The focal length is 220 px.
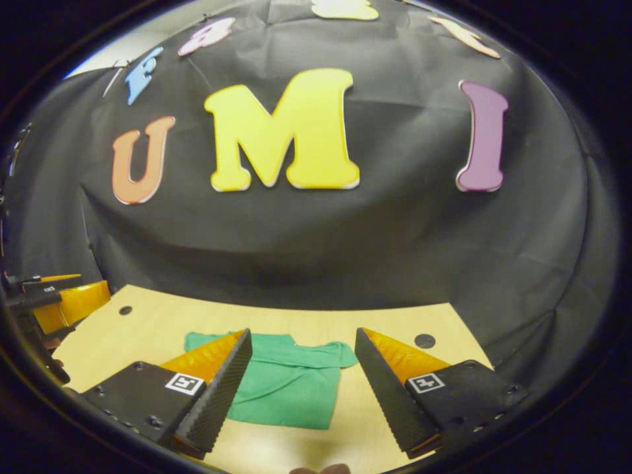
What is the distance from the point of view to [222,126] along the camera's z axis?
39.1 cm

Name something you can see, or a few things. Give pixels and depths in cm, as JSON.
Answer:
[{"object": "shirt", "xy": [288, 385], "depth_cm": 27.8}]

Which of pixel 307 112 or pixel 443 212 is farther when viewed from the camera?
pixel 443 212

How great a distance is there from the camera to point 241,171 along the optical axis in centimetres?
42.7

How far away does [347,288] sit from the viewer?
20.58 inches

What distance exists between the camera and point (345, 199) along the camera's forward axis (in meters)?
0.42

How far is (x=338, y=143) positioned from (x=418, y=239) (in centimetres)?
29.2

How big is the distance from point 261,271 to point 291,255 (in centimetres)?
10.5

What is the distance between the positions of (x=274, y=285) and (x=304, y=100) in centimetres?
51.9

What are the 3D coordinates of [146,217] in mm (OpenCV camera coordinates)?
(-516, -73, 488)

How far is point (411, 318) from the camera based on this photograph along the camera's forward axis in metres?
0.46

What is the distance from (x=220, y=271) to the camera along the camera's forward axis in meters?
0.55

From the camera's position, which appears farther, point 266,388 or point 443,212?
point 443,212

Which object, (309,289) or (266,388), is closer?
(266,388)

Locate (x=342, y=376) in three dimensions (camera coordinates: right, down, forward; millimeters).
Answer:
(55, 292, 307)

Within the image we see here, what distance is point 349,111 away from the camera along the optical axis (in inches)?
13.62

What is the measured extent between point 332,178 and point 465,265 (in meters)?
0.42

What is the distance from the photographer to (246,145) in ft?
1.31
